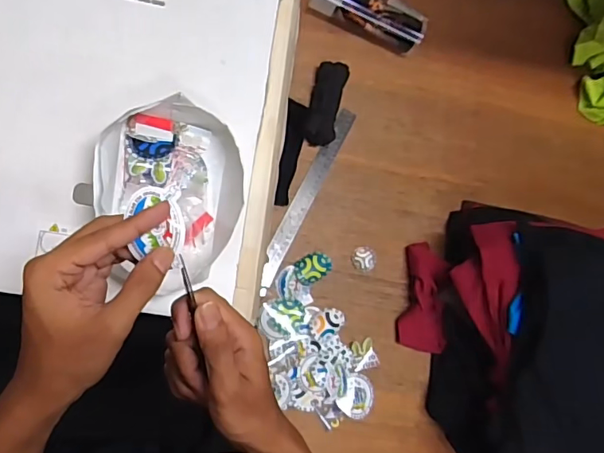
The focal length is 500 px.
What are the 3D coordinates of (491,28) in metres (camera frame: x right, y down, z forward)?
(0.306, -0.334, 0.958)

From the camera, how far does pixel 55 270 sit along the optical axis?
286 millimetres

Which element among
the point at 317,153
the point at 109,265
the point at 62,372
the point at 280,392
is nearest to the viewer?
the point at 62,372

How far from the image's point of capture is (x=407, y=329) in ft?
2.573

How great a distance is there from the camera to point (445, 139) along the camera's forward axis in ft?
2.859

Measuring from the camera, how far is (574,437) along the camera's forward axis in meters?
0.718

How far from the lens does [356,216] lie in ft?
2.643

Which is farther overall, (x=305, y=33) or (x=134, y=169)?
(x=305, y=33)

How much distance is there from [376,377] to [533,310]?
0.228m

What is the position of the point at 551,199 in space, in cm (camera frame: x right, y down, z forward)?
(39.4, -4.1, 93.2)

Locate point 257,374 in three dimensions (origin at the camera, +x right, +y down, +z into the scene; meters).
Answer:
(-0.034, 0.108, 0.356)

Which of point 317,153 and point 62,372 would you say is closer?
point 62,372

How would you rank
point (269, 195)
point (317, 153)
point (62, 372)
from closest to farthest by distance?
point (62, 372) < point (269, 195) < point (317, 153)

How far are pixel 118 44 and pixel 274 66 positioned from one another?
18.6cm

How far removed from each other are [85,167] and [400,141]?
51.3 cm

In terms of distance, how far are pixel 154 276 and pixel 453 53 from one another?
0.759 metres

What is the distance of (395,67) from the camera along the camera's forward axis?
33.62 inches

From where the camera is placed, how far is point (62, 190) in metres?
0.513

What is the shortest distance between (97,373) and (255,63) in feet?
1.396

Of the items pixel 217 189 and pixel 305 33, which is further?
pixel 305 33

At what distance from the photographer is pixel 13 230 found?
19.26 inches

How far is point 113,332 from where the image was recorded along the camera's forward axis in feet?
0.964

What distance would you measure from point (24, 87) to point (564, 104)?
33.56 inches
